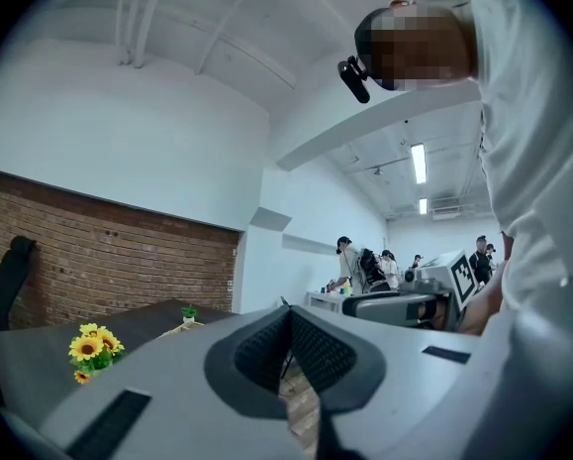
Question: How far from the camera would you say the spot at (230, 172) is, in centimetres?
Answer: ~129.5 centimetres.

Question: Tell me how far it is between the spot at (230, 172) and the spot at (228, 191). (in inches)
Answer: ~7.4 inches.

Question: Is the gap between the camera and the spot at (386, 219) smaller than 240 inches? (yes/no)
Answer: Yes.

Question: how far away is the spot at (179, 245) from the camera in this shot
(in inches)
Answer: ~42.4 inches.

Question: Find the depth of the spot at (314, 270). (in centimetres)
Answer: ~211.4 centimetres.

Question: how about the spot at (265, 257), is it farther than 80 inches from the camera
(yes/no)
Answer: No.

